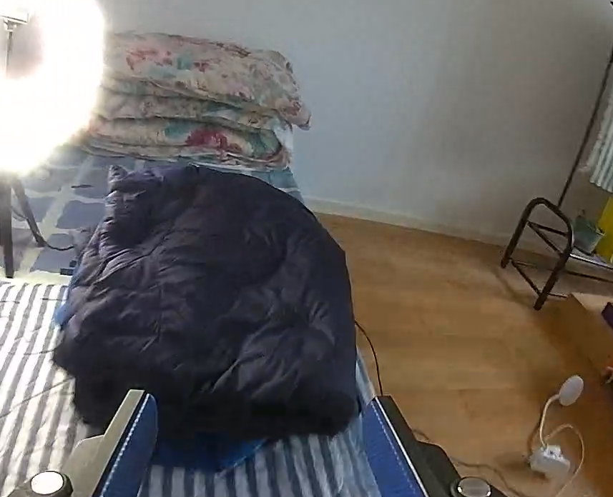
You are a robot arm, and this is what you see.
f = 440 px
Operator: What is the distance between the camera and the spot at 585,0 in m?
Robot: It's about 1.37 meters away.
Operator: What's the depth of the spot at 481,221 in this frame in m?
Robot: The depth is 1.91 meters.
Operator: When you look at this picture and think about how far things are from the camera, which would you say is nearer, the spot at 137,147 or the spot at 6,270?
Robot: The spot at 6,270 is closest.
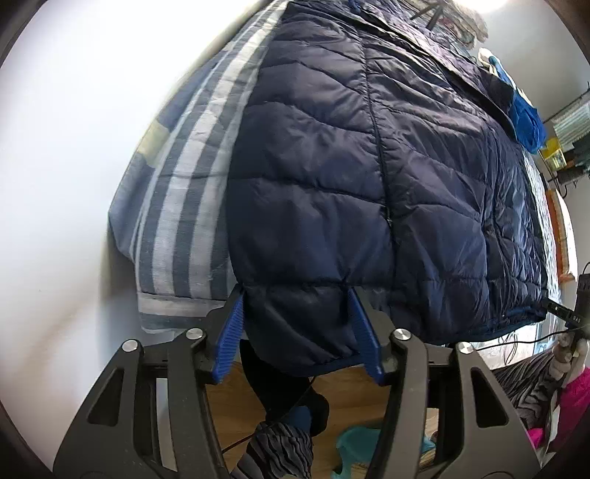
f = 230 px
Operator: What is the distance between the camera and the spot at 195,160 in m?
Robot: It's about 0.13 meters away.
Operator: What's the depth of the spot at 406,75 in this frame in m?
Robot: The depth is 0.20 meters.
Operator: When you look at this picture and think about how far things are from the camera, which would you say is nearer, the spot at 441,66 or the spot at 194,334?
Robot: The spot at 194,334 is closest.
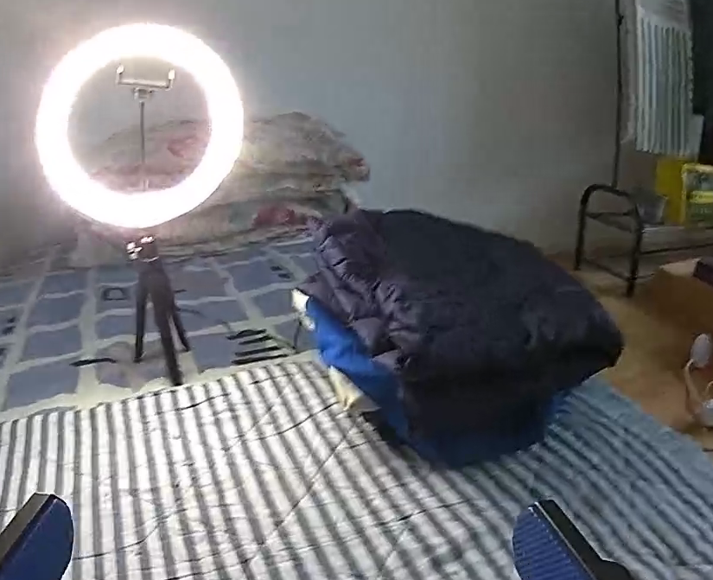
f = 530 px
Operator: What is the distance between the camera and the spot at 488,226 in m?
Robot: It's about 2.01 meters away.
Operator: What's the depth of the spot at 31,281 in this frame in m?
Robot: The depth is 1.07 meters.
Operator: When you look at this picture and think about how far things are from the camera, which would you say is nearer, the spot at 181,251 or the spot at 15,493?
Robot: The spot at 15,493 is closest.
